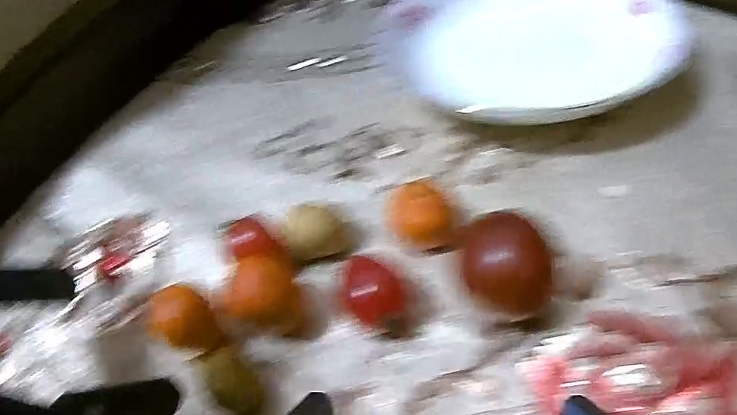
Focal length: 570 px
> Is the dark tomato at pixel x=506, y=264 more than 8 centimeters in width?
no
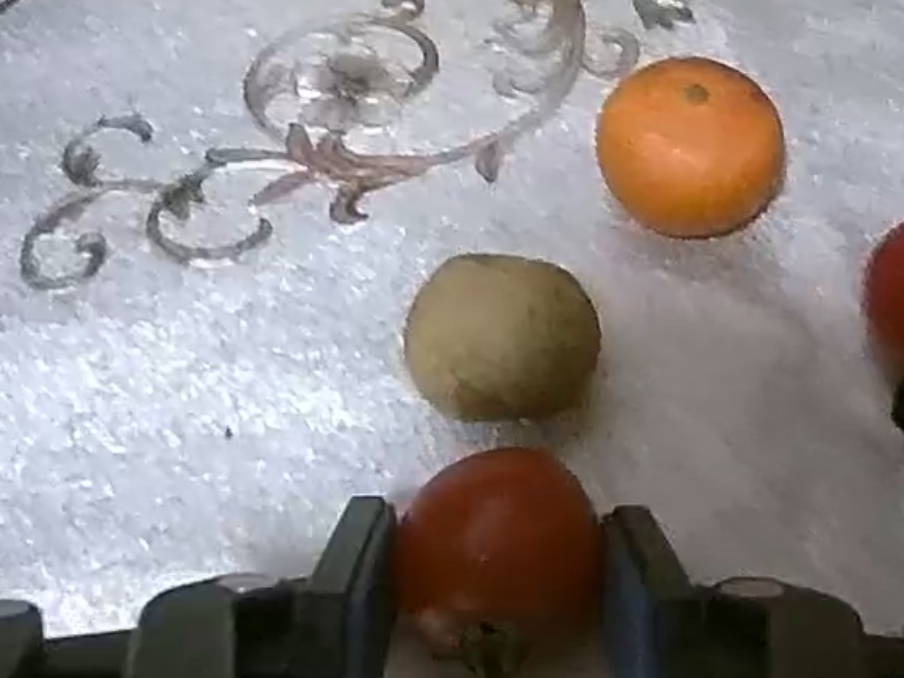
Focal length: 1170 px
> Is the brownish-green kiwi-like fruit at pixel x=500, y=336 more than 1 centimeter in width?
yes
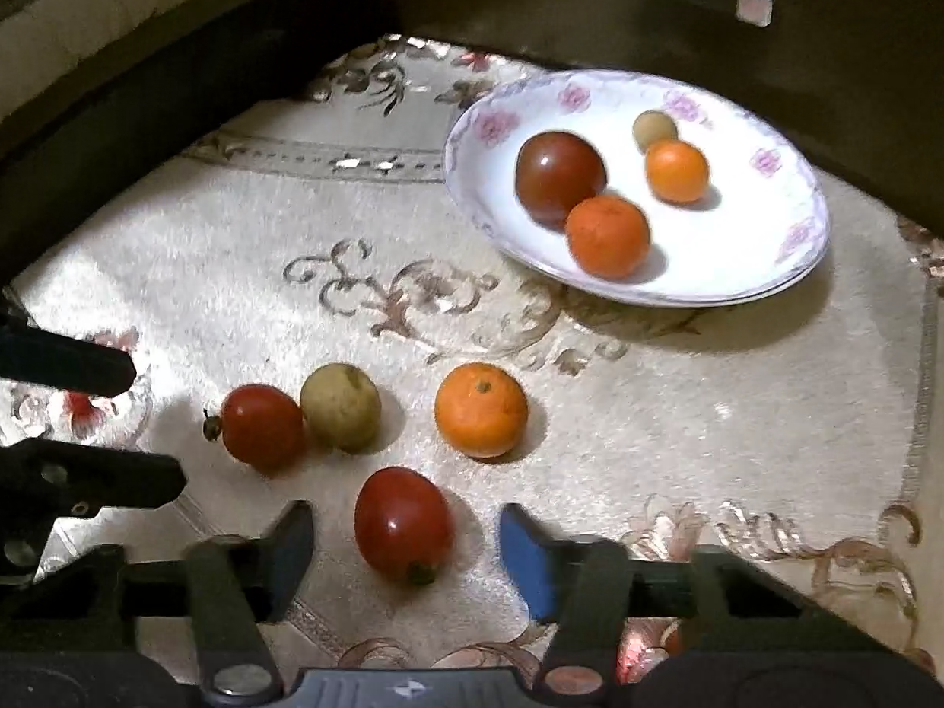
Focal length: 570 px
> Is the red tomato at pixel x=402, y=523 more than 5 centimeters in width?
no
